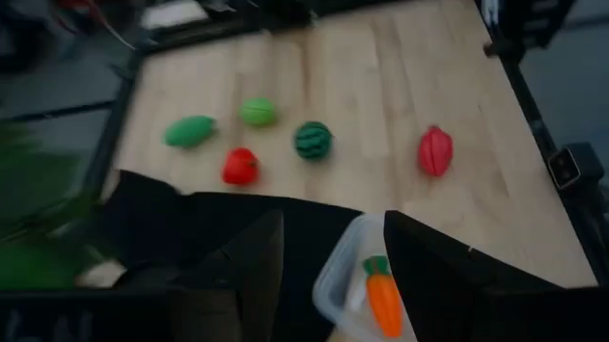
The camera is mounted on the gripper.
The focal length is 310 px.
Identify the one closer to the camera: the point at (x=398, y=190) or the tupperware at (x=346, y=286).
the tupperware at (x=346, y=286)
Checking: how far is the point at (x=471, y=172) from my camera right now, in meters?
0.451 m
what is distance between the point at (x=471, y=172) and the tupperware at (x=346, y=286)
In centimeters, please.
24.9 cm
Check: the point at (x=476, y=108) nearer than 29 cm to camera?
no
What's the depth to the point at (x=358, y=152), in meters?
0.506 m
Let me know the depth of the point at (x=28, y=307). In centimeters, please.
3.5 cm
